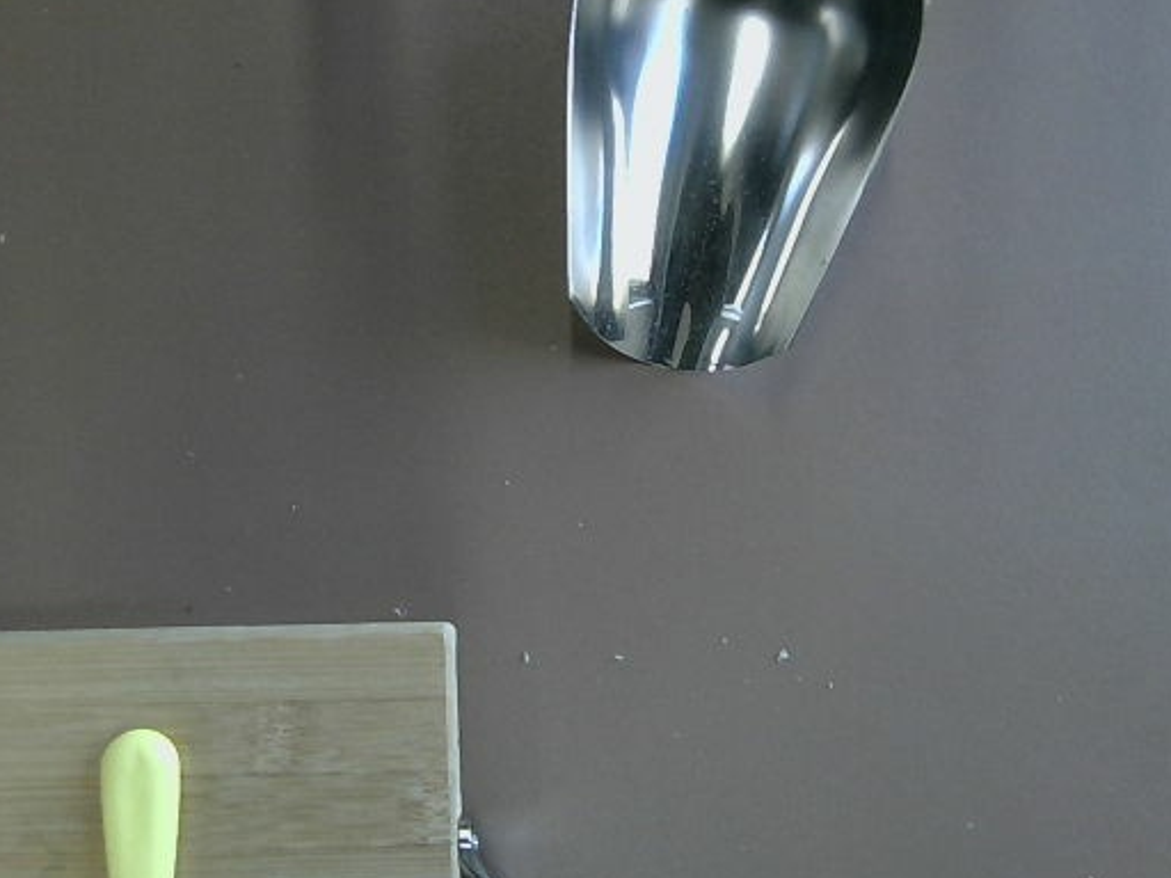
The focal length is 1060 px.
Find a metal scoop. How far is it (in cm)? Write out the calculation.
Pixel: (746, 117)
Edges: (568, 137), (886, 137)
Size in the image = 886 − 568 = 318 px
Actual size ≈ 9.3 cm
Depth = focal length × actual size / size in the image = 1060 × 9.3 / 318 = 31.0 cm
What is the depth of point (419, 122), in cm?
33.3
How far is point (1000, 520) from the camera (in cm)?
33.7
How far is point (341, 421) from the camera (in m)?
0.335
